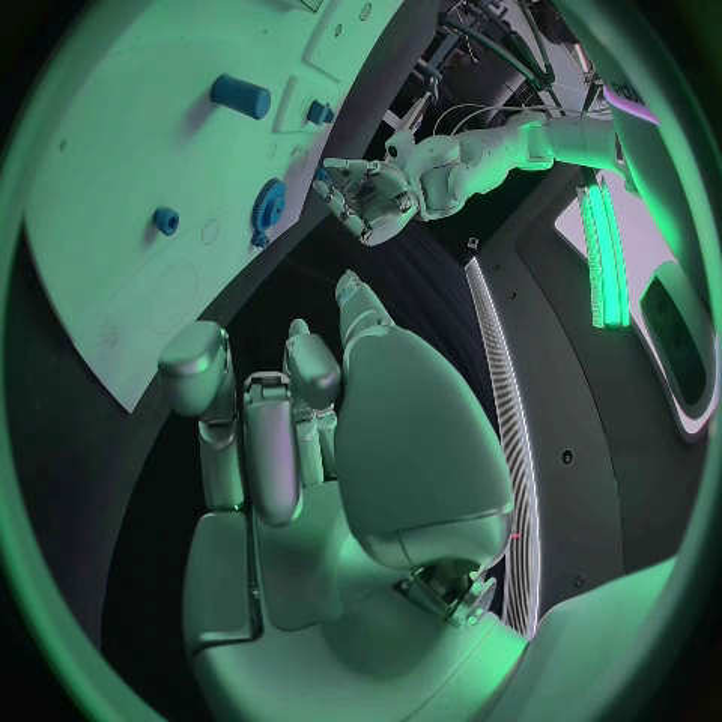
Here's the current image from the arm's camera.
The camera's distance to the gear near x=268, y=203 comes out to 0.7 feet.
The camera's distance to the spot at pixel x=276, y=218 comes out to 0.8 feet.
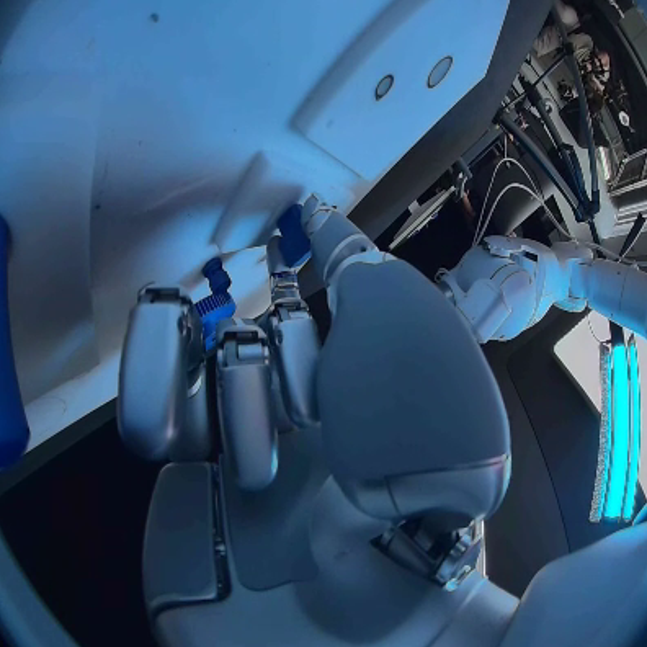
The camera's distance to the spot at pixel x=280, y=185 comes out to 0.3 feet.
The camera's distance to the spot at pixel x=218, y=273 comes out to 0.4 feet.
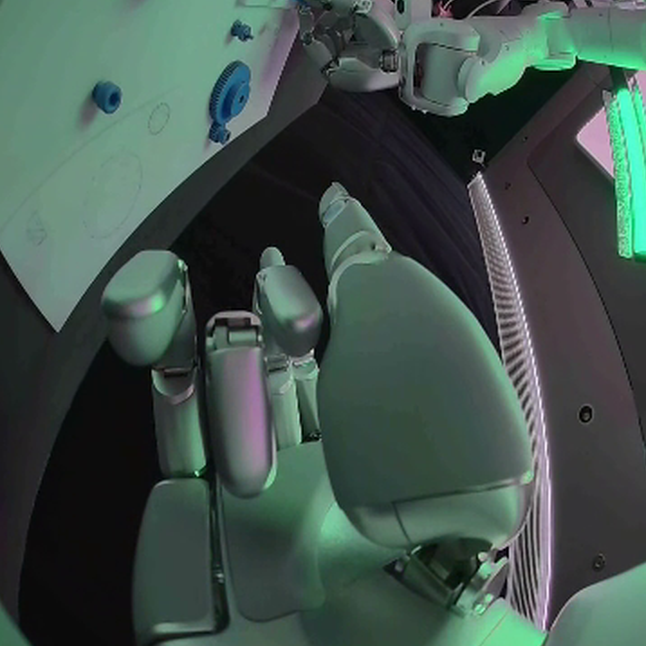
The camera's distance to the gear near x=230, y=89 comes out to 0.6 feet.
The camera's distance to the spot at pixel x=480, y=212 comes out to 7.3 feet.
